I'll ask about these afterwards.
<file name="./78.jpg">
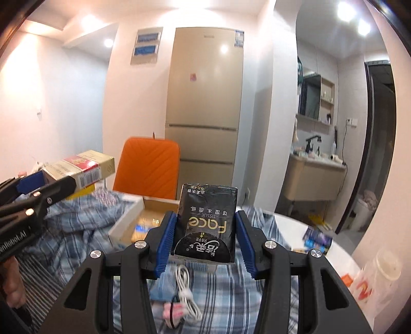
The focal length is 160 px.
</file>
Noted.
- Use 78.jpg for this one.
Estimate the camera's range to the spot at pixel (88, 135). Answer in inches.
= 100.0
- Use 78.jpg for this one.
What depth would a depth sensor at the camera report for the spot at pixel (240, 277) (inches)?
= 10.0
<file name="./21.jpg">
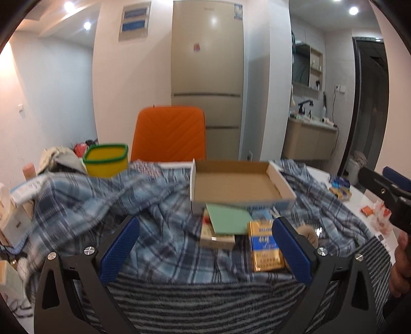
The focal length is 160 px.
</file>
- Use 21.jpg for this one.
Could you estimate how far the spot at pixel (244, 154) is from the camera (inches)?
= 67.8
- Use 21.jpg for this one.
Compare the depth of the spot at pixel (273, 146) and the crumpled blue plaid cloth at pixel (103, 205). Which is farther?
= spot at pixel (273, 146)
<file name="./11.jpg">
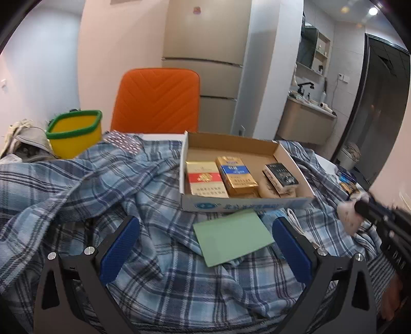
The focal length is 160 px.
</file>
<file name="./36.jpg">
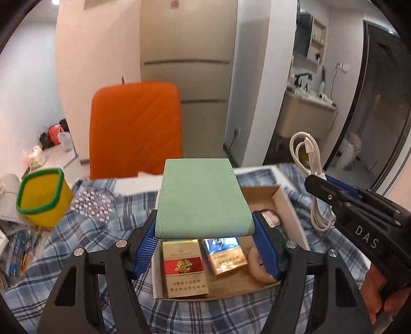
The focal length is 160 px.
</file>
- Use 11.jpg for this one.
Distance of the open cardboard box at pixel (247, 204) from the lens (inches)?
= 8.8
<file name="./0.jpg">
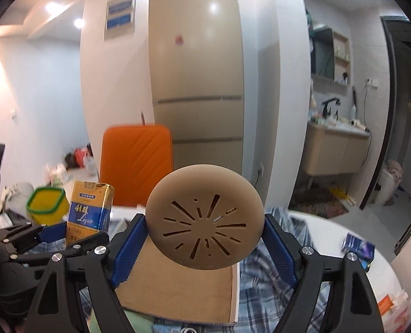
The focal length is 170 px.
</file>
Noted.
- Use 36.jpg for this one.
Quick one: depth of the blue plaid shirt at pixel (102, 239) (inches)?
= 8.3
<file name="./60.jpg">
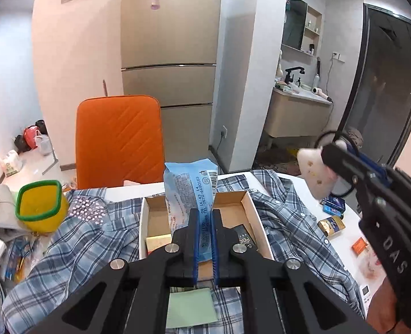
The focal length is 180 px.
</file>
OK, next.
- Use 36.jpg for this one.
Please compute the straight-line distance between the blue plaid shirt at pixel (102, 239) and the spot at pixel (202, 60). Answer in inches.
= 34.2
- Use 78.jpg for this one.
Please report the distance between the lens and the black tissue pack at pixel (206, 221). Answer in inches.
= 4.4
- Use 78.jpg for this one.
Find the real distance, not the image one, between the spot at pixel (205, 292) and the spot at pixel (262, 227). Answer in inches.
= 9.9
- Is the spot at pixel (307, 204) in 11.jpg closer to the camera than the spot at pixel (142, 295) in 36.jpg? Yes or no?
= No
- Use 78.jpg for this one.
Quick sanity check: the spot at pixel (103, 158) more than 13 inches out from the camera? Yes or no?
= No
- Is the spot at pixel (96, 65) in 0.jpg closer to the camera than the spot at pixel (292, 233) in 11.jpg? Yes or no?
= No
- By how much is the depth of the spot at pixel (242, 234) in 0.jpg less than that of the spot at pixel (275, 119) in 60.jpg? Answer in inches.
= 48.9
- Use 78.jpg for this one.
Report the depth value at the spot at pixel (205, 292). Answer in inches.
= 8.9
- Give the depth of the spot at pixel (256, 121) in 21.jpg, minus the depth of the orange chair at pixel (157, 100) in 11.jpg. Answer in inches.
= 33.1
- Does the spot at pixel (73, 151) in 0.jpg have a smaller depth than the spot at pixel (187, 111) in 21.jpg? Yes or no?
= No
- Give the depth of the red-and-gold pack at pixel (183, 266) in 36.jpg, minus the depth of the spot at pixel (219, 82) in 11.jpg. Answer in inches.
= -27.7
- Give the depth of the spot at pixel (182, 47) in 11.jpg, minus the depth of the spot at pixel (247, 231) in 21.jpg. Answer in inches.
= 18.0
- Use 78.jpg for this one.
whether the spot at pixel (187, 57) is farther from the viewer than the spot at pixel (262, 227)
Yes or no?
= Yes
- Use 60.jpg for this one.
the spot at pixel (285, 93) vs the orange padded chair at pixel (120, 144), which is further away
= spot at pixel (285, 93)
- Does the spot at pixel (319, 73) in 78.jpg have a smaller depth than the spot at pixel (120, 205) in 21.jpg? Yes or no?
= No
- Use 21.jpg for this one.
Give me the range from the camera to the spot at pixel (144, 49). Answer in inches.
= 44.3
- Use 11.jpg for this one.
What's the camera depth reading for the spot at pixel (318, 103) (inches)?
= 57.2
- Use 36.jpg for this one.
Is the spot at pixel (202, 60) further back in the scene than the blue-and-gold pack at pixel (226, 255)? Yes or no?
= Yes
